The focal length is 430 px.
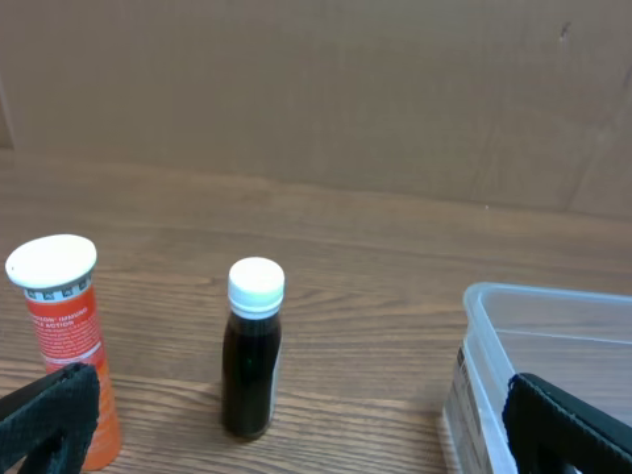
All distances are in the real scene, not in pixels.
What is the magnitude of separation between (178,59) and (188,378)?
40.4 centimetres

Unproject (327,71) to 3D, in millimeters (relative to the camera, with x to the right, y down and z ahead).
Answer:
(13, -205, 532)

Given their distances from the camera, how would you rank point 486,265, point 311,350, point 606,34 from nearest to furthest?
point 311,350 → point 486,265 → point 606,34

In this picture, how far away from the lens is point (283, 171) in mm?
600

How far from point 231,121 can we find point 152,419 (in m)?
0.403

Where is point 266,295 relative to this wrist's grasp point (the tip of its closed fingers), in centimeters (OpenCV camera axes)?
(-2.1, -0.5, 12.0)

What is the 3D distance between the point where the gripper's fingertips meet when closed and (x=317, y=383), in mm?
221

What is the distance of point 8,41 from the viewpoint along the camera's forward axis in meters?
0.516

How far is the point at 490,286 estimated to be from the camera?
0.259m

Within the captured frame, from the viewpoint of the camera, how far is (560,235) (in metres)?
0.564

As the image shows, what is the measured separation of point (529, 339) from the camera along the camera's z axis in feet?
0.898

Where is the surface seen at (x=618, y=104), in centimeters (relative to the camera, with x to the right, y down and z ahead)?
(38.2, -16.8, 55.1)

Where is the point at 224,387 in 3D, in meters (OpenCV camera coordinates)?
(-0.053, 0.087, 0.244)

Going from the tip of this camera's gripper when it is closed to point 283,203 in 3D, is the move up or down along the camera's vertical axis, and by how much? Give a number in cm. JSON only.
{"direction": "up", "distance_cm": 7.7}

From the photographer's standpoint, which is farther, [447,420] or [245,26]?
[245,26]

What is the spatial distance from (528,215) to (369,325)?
36.5 cm

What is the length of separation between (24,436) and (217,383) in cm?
23.5

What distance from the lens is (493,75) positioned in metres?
0.534

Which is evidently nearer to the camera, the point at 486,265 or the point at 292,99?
the point at 486,265

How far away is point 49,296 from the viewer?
0.546ft

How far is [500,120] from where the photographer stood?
56.2cm

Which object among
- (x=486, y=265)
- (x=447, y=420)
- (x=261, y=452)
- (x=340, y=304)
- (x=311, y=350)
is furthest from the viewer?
(x=486, y=265)

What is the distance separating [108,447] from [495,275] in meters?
0.389

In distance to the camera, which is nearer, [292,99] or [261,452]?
[261,452]

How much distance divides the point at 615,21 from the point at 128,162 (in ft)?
2.088

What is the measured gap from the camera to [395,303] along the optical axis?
397 millimetres

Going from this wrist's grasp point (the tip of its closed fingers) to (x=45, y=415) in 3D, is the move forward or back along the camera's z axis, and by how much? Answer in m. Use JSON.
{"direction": "back", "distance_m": 0.021}
